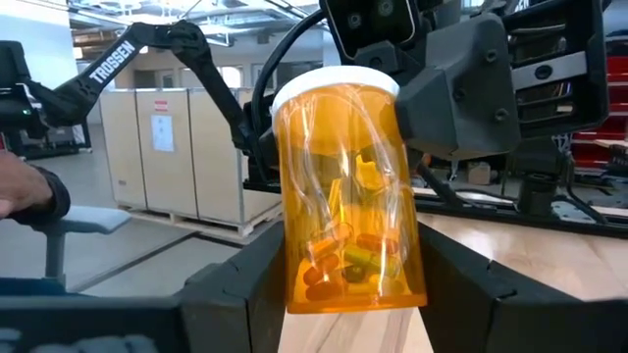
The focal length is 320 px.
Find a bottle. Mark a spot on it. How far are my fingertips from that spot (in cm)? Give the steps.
Where the fingertips would meet: at (346, 233), depth ≈ 10.9 cm
Bottle: at (350, 196), depth ≈ 8.6 cm
Ahead = object depth − fingertip depth = 8.6 − 10.9 = -2.3 cm
Right of the fingertips ≈ -0.1 cm
Down from the fingertips ≈ -1.4 cm
Distance = √(ahead² + right² + down²) = √((-2.3)² + (-0.1)² + (-1.4)²) = 2.7 cm
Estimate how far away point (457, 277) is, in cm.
7.0
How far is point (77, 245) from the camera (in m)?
2.259
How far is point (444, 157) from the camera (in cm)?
12.9
